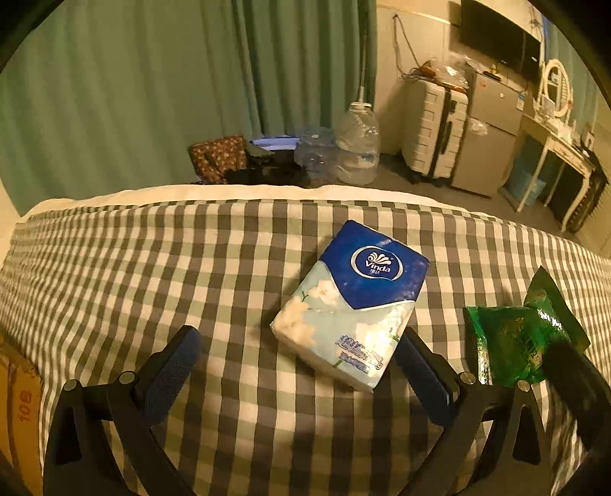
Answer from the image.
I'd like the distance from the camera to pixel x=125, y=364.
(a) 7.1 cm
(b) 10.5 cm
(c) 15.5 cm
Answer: (b) 10.5 cm
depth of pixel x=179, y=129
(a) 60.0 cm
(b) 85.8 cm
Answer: (b) 85.8 cm
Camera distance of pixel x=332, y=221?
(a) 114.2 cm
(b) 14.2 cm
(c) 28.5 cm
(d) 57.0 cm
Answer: (b) 14.2 cm
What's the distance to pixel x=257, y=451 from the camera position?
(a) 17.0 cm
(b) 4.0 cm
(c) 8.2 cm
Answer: (c) 8.2 cm
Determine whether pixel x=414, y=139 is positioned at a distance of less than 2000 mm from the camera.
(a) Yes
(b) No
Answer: (a) Yes
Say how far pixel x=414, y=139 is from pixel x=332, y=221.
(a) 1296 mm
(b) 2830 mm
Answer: (a) 1296 mm
